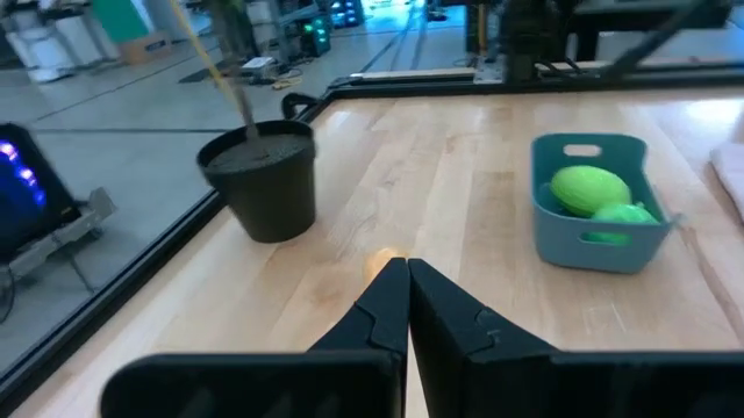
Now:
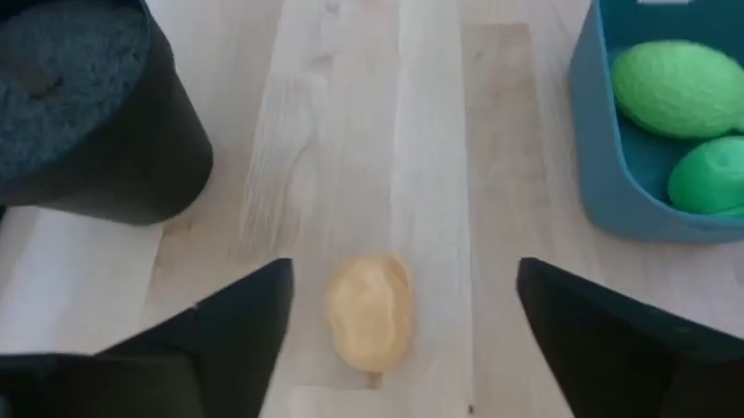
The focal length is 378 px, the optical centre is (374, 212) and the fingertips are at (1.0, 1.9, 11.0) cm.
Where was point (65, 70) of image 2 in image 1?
[270, 153]
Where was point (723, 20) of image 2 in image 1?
[615, 162]
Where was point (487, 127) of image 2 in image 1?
[481, 214]
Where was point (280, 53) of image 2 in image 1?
[366, 179]
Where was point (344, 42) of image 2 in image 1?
[403, 175]
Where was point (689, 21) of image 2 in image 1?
[595, 161]
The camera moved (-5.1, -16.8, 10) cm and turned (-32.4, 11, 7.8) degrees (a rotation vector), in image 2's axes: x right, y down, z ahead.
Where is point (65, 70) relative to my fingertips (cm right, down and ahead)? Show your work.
Same point in image 1: (270, 153)
Lens distortion: small
Without the rotation = (270, 153) rotated by (32.4, -11, -7.8) degrees = (107, -110)
Shift in y = -110 - 70 = -180 px
Pixels from centre = -110 - 212 = -322 px
Depth = (focal length · move down - pixels from centre · move ahead) / shift = (378 · (-16.8) - (-322) · 10) / (-180) = (-6350.4 - (-3220)) / (-180) = -3130.4 / (-180) = 17.4 cm
Right of the camera ≈ -14.5 cm
Down from the camera ≈ -6.7 cm
Offset = (right, down, depth) - fingertips = (-14.5, -6.7, 17.4) - (1.0, 1.9, 11.0) = (-15.5, -8.6, 6.4) cm
Between the fingers? no
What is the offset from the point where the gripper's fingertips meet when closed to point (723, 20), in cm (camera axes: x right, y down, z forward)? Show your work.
Same point in image 1: (615, 162)
Lens distortion: small
Without the rotation = (615, 162) rotated by (32.4, -11, -7.8) degrees = (550, -120)
Shift in x = 550 - 723 = -173 px
Pixels from centre = 550 - 374 = 176 px
Depth = (focal length · move right - pixels from centre · move ahead) / shift = (378 · (-5.1) - 176 · 10) / (-173) = (-1927.8 - 1760) / (-173) = -3687.8 / (-173) = 21.3 cm
Right of the camera ≈ 19.9 cm
Down from the camera ≈ -11.0 cm
Offset = (right, down, depth) - fingertips = (19.9, -11.0, 21.3) - (1.0, 1.9, 11.0) = (18.9, -12.9, 10.3) cm
Between the fingers? no
